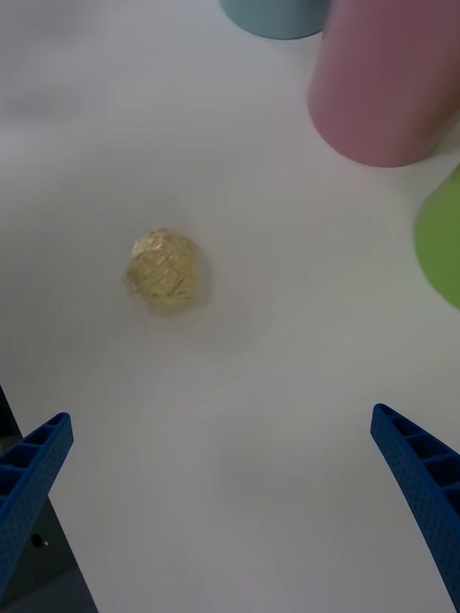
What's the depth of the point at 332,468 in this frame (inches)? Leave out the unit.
13.1
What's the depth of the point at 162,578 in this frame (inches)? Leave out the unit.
12.1
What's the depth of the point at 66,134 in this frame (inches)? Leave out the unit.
15.7
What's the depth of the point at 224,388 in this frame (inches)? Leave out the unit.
13.6
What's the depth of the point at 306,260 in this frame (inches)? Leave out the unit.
14.8
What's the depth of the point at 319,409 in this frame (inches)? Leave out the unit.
13.5
